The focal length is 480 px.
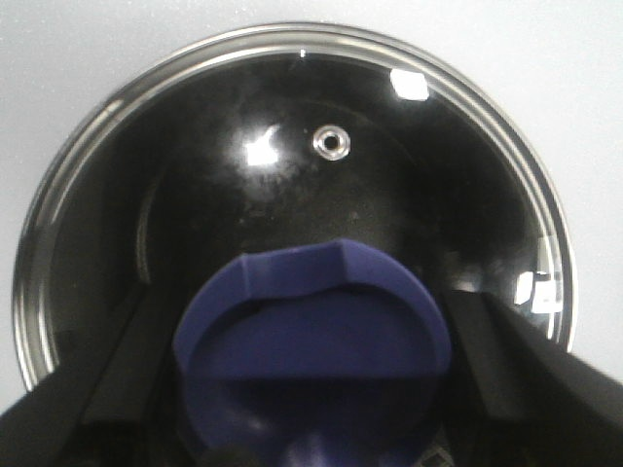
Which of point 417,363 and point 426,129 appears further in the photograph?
point 426,129

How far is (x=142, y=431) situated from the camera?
0.243ft

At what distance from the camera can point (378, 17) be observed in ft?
0.754

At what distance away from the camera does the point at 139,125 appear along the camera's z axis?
150mm

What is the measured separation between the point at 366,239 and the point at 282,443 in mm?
156

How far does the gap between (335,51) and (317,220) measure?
0.107 meters

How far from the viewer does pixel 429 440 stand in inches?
3.74

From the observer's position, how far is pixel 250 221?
9.25 inches

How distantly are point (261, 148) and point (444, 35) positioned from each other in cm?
10.4

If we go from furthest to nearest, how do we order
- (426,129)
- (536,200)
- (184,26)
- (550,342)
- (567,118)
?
(567,118) → (184,26) → (426,129) → (536,200) → (550,342)

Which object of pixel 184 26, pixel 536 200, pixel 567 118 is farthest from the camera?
pixel 567 118

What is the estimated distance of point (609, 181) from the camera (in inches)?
9.70

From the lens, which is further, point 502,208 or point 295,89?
point 295,89

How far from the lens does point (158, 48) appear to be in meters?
0.220

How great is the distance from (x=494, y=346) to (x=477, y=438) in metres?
0.019

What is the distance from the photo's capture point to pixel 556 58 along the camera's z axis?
0.237 m

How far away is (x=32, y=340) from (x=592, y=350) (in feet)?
0.856

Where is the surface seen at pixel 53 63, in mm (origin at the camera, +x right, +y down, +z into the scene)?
(-118, -67, 219)

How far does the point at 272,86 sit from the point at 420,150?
7.2 cm

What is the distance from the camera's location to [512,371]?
8.7 cm

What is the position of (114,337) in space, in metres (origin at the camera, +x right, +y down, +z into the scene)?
(-0.037, 0.023, 0.090)

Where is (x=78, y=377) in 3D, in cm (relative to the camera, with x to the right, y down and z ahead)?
(-3.8, 2.7, 7.9)

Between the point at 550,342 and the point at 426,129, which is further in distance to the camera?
the point at 426,129
